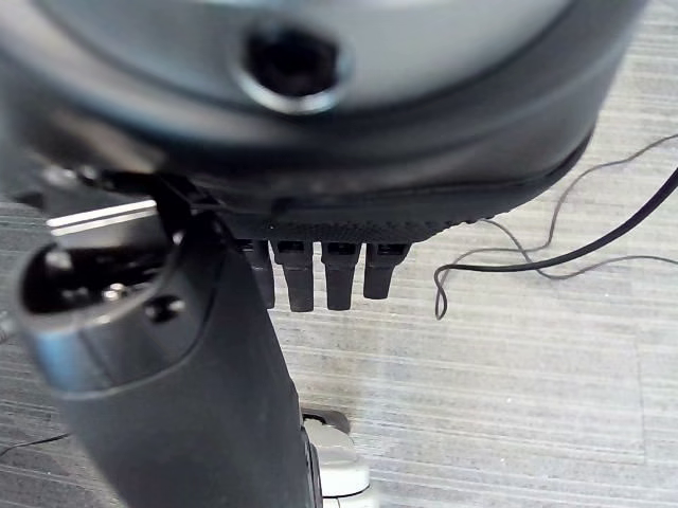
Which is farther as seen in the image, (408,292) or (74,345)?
(408,292)

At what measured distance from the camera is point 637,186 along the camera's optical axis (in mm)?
628

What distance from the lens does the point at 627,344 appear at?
0.590m

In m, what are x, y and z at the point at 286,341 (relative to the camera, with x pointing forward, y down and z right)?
(0.697, 0.166, -0.113)

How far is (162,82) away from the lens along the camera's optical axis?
0.045 metres

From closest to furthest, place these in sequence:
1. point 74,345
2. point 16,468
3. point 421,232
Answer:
point 74,345
point 421,232
point 16,468

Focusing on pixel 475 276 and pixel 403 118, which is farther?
pixel 475 276

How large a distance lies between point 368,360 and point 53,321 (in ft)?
2.151

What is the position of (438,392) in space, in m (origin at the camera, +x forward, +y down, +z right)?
(0.631, 0.250, 0.198)

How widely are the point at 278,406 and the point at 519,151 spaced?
72mm

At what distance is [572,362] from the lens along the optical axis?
0.601 meters

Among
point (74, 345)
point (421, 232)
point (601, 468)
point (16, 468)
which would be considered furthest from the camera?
point (16, 468)

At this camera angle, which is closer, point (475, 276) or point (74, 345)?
point (74, 345)

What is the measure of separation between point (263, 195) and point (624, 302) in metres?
0.780

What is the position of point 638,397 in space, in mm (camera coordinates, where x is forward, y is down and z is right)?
(574, 240, 548)

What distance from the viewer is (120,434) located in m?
0.049

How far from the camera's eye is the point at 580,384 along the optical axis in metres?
0.594

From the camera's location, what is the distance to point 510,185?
68 mm

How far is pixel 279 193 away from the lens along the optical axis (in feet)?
0.203

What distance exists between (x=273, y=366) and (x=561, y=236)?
73.8 centimetres

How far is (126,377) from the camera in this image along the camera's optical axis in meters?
0.046

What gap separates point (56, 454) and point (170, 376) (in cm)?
104.1

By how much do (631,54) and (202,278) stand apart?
1.007 metres
